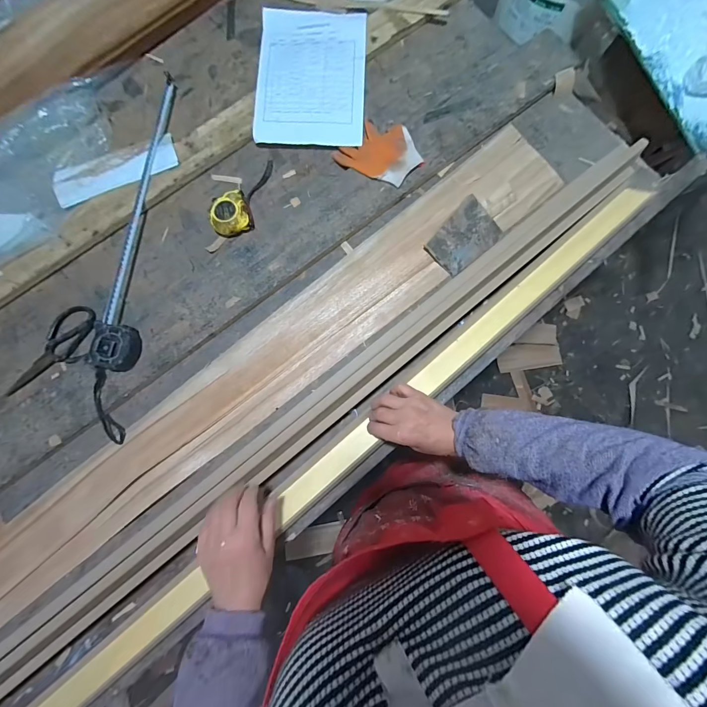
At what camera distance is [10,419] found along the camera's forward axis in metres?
0.58

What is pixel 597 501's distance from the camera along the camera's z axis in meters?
0.33

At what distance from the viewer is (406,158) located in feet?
1.99

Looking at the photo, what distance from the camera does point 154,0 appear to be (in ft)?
2.25

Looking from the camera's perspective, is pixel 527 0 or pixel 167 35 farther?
pixel 527 0

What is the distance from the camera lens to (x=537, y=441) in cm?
37.0

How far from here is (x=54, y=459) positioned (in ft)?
1.92

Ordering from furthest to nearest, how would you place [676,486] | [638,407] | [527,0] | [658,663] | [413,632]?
[638,407] > [527,0] > [676,486] > [413,632] > [658,663]

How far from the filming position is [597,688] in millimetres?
148

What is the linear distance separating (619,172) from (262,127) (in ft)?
2.19

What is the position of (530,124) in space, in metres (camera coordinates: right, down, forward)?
(0.361, -0.467, 0.665)

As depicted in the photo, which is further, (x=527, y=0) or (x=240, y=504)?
(x=527, y=0)

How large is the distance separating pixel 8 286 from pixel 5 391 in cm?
20.0

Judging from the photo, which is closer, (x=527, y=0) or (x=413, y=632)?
(x=413, y=632)

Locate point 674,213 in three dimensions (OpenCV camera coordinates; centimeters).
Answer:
(154.3, -67.4, 156.8)

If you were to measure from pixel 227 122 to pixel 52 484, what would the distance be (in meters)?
0.76

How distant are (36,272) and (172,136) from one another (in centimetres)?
36.7

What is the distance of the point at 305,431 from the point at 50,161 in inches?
29.54

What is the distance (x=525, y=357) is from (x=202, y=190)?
1.37 m

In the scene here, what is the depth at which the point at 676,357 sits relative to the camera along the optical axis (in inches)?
57.76

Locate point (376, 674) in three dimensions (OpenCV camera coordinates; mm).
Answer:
(14, 203, 206)

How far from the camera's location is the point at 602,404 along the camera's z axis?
4.645 feet

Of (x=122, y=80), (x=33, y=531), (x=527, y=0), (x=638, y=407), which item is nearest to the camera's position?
(x=33, y=531)
